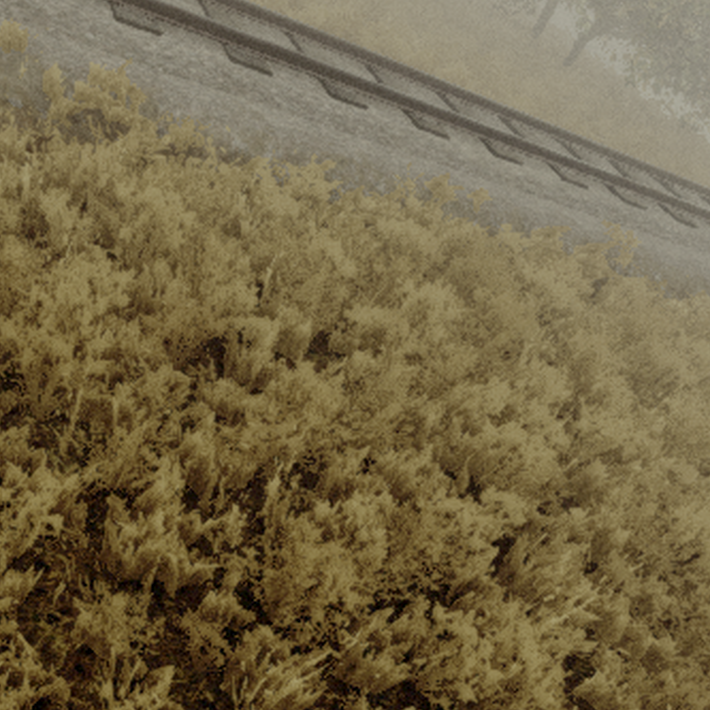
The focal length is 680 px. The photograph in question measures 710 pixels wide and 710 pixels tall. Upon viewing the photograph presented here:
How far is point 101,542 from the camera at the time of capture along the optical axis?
11.3 ft

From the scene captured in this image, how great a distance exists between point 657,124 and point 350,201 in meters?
18.0

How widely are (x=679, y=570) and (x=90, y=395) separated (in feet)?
15.9

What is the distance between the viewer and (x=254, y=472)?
4.34 meters

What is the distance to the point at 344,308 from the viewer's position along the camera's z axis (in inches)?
231

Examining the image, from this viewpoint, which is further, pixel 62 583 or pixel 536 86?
pixel 536 86

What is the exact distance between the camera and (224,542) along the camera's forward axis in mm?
3858

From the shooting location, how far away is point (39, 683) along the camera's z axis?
8.80 ft

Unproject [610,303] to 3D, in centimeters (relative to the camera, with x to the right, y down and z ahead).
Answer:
(315, -56, 942)

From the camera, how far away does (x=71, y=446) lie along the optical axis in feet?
12.6

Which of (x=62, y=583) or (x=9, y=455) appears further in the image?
(x=9, y=455)

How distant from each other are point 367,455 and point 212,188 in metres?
3.26

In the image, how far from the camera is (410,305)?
6.34 m

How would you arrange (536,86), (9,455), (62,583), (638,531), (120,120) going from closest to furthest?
(62,583) < (9,455) < (638,531) < (120,120) < (536,86)

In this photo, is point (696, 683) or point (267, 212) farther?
point (267, 212)

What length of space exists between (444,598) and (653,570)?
2219mm

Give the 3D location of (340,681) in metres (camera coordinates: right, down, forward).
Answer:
(-0.08, 1.77, 3.52)

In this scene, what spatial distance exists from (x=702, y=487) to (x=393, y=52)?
1054cm

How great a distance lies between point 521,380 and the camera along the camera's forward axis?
251 inches

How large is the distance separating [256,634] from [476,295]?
4.71 m

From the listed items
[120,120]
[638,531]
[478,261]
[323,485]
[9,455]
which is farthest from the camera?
[478,261]

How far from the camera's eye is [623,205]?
12.1 metres

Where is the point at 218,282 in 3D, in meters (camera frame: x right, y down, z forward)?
(-1.13, -0.57, 5.57)
